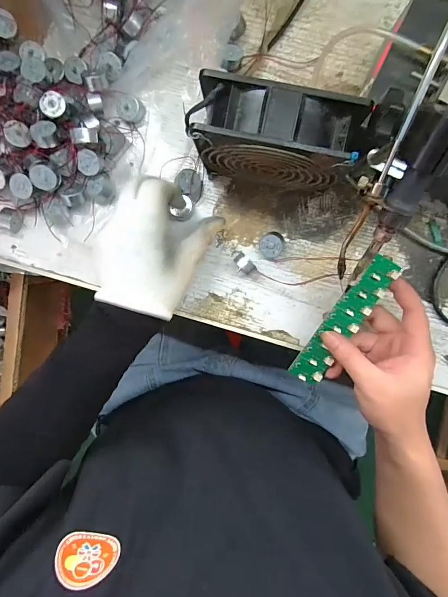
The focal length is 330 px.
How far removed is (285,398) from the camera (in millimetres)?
476

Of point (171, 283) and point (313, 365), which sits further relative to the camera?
point (313, 365)

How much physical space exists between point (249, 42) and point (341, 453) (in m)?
0.517

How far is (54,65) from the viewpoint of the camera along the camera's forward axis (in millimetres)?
326

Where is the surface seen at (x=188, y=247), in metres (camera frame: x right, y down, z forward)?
(-0.032, -0.046, 0.302)

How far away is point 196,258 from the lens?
310mm

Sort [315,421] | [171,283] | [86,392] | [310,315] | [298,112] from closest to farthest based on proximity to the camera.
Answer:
[298,112] < [171,283] < [86,392] < [310,315] < [315,421]

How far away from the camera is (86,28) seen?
12.88 inches

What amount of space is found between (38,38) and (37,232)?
190mm

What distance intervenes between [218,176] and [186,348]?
0.277 metres

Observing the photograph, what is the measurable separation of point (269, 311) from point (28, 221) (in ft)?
0.891

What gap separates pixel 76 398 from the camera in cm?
31.9

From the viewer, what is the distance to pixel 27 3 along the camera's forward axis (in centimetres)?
32.8

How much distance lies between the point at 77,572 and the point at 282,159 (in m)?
0.309

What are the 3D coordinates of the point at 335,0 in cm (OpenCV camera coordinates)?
(10.8, -28.7, 32.3)

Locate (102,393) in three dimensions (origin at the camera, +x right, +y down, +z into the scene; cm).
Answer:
(-12.2, 9.6, 33.7)

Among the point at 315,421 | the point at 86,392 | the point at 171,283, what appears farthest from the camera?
the point at 315,421

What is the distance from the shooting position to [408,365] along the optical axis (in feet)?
0.944

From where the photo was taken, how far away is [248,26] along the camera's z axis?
0.331 m

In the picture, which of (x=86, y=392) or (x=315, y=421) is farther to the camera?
(x=315, y=421)

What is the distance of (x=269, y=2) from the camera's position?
32.7cm

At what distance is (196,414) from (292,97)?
348 mm
